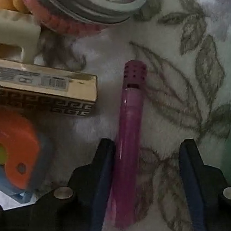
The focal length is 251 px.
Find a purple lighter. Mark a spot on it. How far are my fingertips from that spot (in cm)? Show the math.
Where the fingertips would meet: pixel (147, 149), depth ≈ 12.9 cm
Purple lighter: pixel (130, 140), depth ≈ 11.6 cm
Ahead = object depth − fingertip depth = 11.6 − 12.9 = -1.3 cm
Right of the fingertips ≈ -0.8 cm
Down from the fingertips ≈ -0.8 cm
Distance = √(ahead² + right² + down²) = √((-1.3)² + (-0.8)² + (-0.8)²) = 1.7 cm
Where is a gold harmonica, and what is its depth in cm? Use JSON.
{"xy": [46, 90], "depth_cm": 11.1}
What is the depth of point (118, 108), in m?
0.13
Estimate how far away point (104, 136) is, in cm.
12.9
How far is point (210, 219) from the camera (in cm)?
7.2
